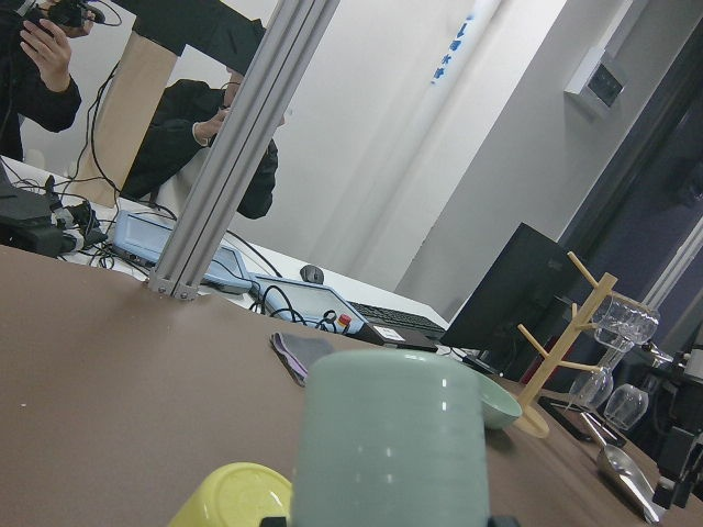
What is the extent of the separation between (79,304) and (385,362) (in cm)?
56.8

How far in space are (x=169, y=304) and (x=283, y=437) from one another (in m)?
0.266

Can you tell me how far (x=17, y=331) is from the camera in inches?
19.94

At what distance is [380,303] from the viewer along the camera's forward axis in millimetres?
1641

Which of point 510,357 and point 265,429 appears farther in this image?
point 510,357

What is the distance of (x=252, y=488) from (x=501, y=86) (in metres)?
2.509

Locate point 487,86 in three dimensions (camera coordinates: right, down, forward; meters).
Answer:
(0.656, -0.877, 2.481)

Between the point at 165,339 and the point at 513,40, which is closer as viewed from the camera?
the point at 165,339

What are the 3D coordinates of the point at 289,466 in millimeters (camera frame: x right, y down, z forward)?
(-65, 208, 533)

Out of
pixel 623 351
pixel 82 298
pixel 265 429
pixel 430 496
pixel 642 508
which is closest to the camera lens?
pixel 430 496

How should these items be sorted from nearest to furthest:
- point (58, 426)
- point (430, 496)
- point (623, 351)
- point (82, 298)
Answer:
point (430, 496)
point (58, 426)
point (82, 298)
point (623, 351)

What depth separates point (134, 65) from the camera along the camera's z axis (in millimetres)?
1116

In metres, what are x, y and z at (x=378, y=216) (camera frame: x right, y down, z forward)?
(0.147, -0.277, 2.847)

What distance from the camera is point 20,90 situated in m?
1.370

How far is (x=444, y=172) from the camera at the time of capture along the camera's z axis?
8.455 feet

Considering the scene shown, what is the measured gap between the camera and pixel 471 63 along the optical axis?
257.0 cm

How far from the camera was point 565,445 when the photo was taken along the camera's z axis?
102.6 centimetres

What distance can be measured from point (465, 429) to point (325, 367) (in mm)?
42

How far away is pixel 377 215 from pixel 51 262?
7.464 ft

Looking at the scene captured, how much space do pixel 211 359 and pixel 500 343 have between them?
2.783 feet

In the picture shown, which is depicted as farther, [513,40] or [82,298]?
[513,40]

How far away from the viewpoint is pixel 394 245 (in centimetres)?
272.5

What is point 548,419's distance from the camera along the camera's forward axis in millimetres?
1134
